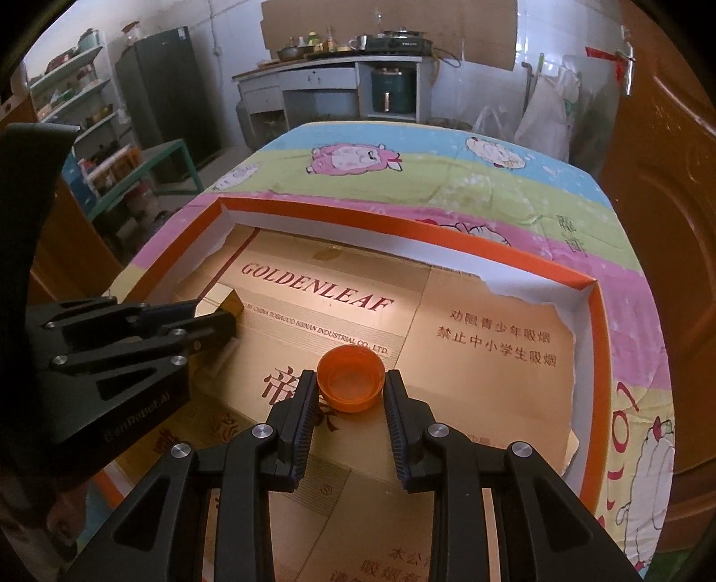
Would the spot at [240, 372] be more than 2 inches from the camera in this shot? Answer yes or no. Yes
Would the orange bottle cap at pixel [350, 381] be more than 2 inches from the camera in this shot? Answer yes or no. Yes
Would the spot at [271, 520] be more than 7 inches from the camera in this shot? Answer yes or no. No
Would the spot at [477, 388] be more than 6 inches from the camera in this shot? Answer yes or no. No
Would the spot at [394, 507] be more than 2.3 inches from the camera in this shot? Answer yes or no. Yes
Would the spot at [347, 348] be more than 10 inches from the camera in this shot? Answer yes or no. No
